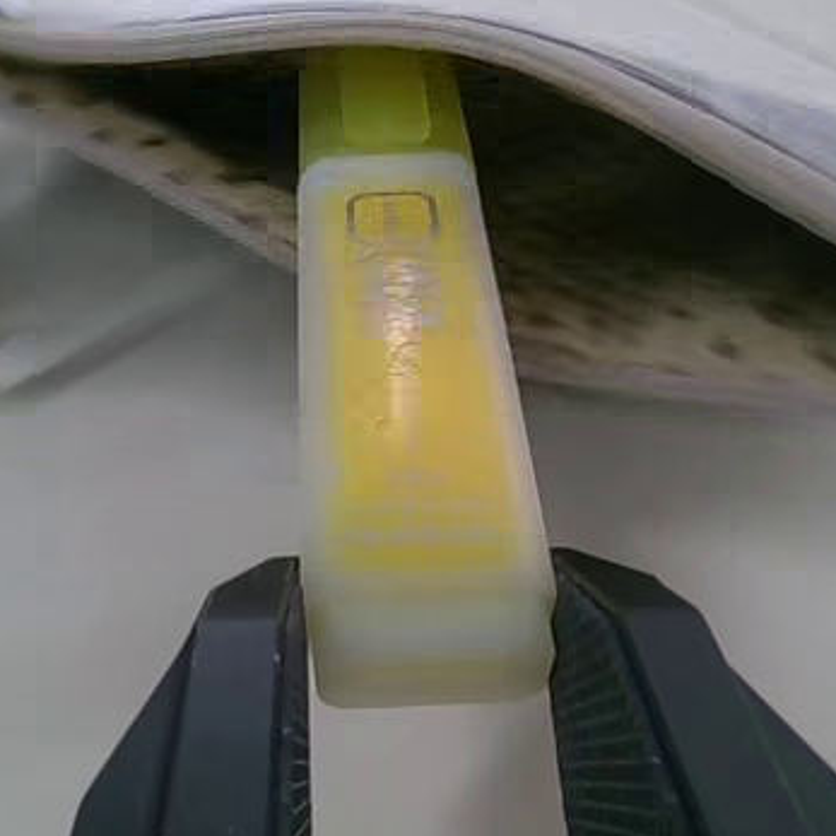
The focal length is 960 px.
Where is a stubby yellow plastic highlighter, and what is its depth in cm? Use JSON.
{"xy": [427, 574], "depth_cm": 8.8}
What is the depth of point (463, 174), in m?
0.119
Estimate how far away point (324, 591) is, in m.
0.090
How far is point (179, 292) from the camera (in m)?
0.193
